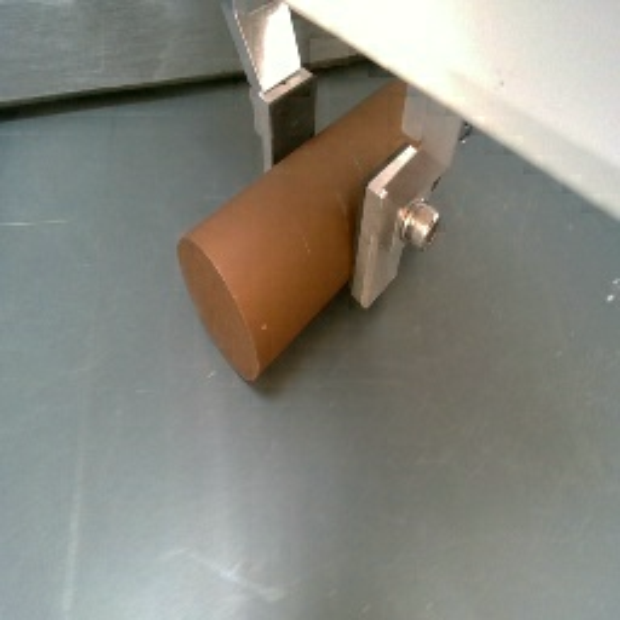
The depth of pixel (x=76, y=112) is 20.8 cm.
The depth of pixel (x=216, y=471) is 11.6 cm.
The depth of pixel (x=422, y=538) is 10.8 cm.
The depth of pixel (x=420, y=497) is 11.3 cm.
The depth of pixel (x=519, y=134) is 6.3 cm.
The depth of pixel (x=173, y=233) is 16.4 cm.
